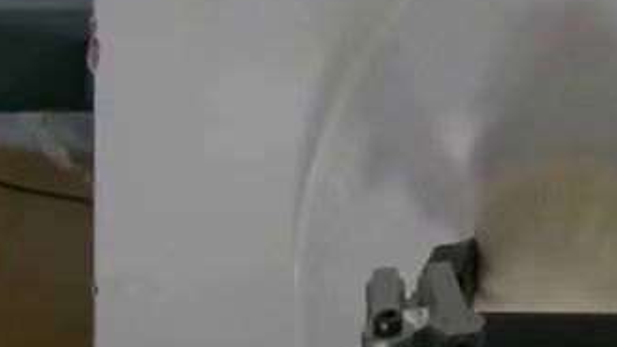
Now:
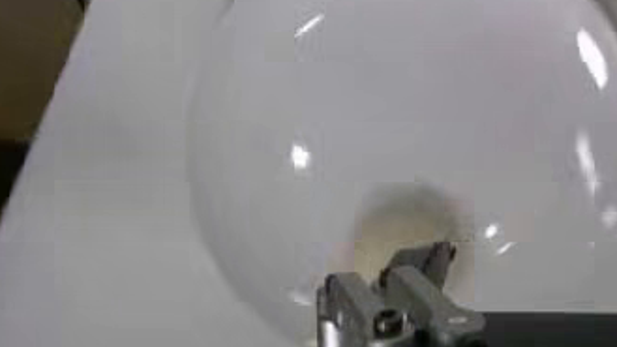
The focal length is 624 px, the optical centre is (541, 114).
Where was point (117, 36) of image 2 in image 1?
[156, 301]
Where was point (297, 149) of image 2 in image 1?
out of view
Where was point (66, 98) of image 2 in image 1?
out of view
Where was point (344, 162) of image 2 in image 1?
hidden
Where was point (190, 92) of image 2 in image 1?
out of view
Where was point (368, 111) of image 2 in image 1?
hidden
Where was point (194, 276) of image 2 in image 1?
out of view
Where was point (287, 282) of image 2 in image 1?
out of view
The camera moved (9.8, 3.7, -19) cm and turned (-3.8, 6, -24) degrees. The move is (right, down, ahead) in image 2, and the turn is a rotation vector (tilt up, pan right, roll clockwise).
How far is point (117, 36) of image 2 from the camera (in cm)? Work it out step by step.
Same point in image 1: (156, 301)
Lens distortion: small
Corrected for the turn = (156, 301) rotated by (3.8, -6, 24) degrees = (26, 73)
Shift in x = 26 − 117 = -91 px
Pixels from centre = 26 − 541 = -515 px
Depth = (focal length × move right − pixels from centre × move ahead) / shift = (624 × 9.8 − (-515) × (-19)) / (-91) = (6115.2 − 9785) / (-91) = -3669.8 / (-91) = 40.3 cm
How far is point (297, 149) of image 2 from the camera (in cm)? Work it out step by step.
Same point in image 1: out of view, so can't triangulate
Estimated depth ≈ 43.2 cm
